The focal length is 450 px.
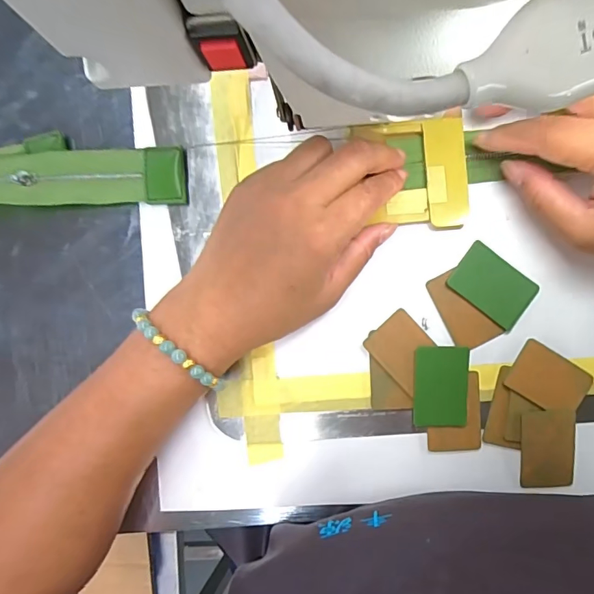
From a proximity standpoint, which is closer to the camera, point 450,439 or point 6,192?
point 450,439

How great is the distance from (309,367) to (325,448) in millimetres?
54

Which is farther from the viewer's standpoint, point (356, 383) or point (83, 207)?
point (83, 207)

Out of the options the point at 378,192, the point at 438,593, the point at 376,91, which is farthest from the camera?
the point at 378,192

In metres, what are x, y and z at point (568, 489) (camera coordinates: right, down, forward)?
(0.178, 0.126, 0.260)

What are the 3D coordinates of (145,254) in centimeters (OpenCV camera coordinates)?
(-9.3, -2.4, 31.4)

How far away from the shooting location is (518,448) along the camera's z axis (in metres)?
0.27

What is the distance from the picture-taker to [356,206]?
0.25 m

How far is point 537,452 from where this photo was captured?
0.866 ft

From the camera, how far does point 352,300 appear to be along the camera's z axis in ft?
0.96

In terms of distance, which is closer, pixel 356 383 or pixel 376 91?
pixel 376 91

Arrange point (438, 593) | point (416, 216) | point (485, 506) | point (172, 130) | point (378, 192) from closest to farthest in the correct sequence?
point (438, 593) → point (485, 506) → point (378, 192) → point (416, 216) → point (172, 130)

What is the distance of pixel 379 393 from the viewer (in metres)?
0.28

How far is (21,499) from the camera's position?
9.85 inches

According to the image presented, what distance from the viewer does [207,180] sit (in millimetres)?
311

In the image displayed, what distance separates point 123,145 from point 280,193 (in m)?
0.13

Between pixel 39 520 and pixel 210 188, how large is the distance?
0.21m

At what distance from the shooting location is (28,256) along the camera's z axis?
0.33m

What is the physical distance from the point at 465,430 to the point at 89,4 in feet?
0.87

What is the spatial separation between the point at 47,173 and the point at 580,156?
0.31m

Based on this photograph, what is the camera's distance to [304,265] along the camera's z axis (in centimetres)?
24.2

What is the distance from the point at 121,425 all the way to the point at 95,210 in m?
0.14

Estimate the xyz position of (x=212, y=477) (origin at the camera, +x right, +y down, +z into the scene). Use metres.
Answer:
(-0.054, 0.122, 0.298)
